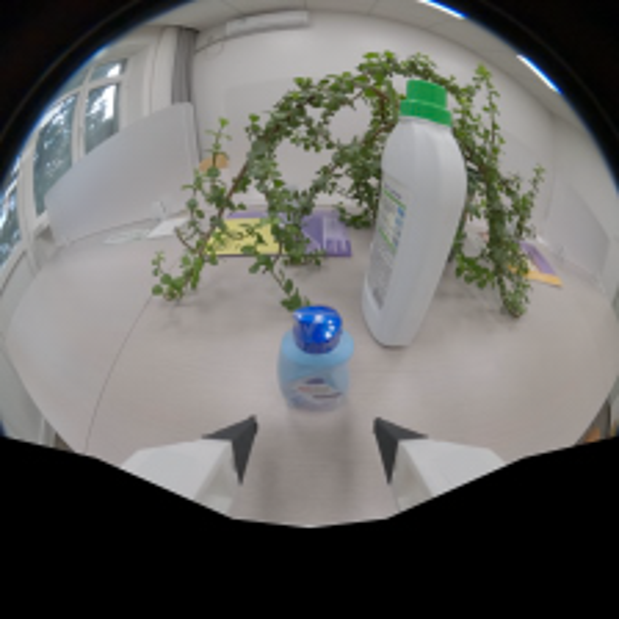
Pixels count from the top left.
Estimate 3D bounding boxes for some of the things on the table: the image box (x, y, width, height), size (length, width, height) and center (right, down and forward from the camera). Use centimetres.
1. blue bottle: [279, 307, 75, 105]; [4.9, 2.0, 11.3]; [0.3, 4.7, 16.6] cm

